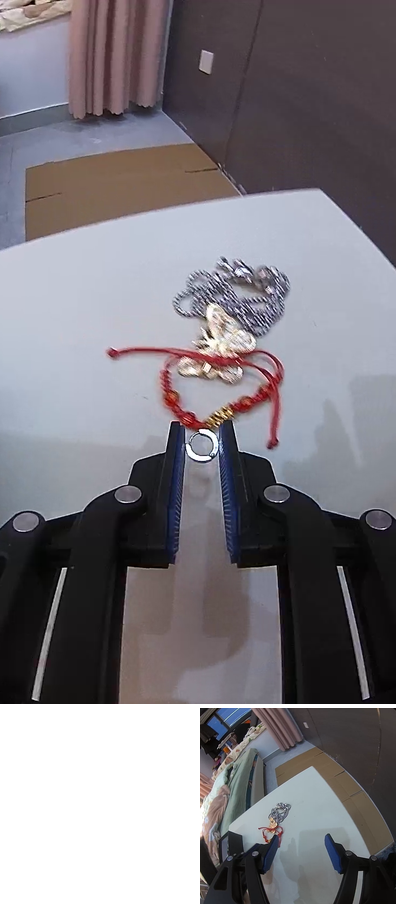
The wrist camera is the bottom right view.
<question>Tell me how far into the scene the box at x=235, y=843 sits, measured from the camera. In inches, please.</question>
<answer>9.0 in</answer>
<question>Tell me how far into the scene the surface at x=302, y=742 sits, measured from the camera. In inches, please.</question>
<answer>55.2 in</answer>
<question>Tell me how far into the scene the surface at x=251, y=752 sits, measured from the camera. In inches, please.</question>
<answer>42.5 in</answer>
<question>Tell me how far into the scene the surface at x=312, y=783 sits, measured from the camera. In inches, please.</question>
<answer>9.3 in</answer>
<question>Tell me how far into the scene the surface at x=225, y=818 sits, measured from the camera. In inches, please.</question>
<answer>16.8 in</answer>
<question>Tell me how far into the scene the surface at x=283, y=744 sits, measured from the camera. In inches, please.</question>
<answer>50.9 in</answer>
